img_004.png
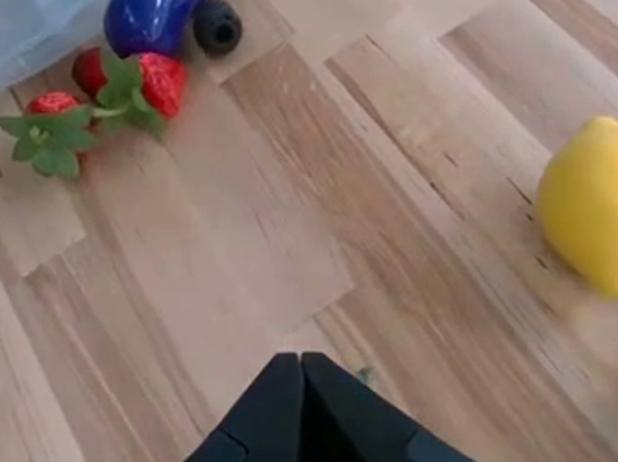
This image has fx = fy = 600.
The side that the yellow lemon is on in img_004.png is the right.
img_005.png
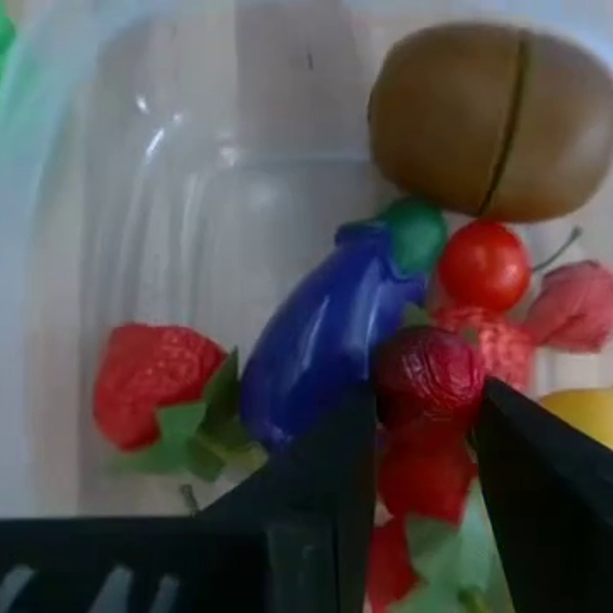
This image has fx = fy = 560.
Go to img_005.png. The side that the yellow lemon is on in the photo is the right.
